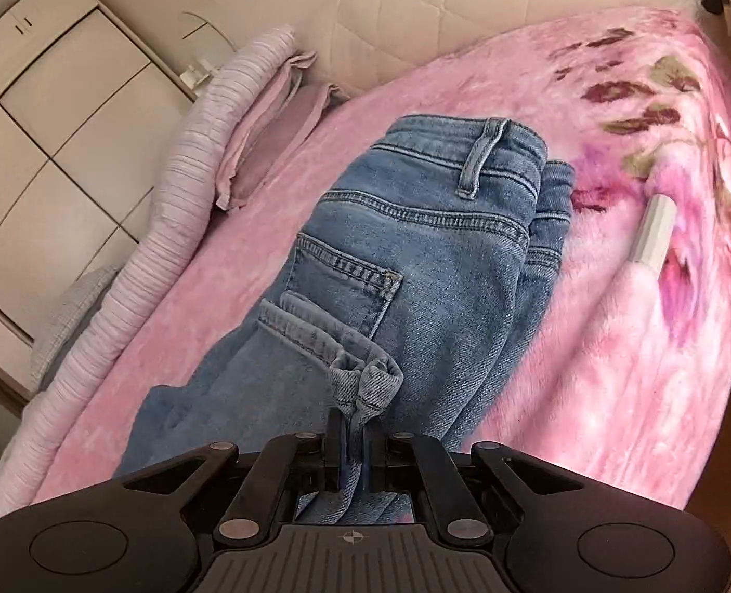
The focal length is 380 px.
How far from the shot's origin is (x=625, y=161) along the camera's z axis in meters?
0.196

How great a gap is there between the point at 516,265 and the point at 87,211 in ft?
7.557

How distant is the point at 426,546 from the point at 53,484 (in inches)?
37.97

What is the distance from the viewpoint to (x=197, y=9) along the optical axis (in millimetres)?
1255

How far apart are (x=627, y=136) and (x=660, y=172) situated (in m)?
0.043

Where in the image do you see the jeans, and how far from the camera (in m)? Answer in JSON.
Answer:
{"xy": [432, 214], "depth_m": 0.199}

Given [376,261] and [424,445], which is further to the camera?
[376,261]

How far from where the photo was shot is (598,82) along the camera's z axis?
0.262 meters

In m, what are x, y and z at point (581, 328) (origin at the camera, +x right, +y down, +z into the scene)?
(0.099, 0.013, 0.160)

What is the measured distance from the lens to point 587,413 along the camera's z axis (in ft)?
0.446

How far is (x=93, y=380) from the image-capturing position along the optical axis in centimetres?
73.1

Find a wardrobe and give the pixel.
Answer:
(42, 121)

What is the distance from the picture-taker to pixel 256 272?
20.35 inches

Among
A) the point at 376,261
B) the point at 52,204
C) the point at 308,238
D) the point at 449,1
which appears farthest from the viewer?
the point at 52,204

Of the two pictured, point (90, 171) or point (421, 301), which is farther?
point (90, 171)

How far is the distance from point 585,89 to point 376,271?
269 millimetres

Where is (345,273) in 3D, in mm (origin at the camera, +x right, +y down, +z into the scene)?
(-10, -11, 194)

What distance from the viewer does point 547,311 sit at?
176 mm

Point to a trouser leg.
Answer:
(364,375)

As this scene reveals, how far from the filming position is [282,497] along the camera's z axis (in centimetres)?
6.6
